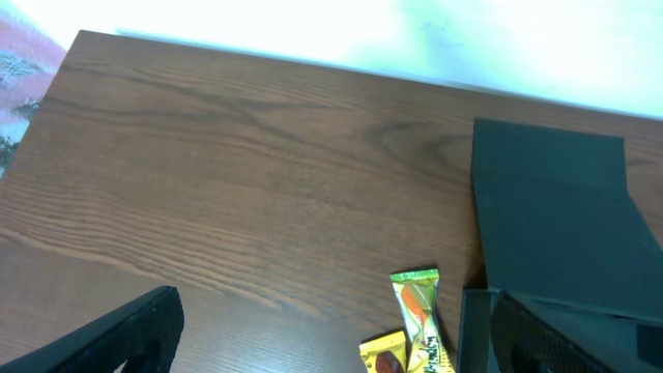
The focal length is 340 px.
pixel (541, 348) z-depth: 7cm
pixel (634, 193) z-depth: 44cm
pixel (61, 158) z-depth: 50cm
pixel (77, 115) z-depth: 52cm
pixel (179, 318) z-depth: 10cm
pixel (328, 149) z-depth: 48cm
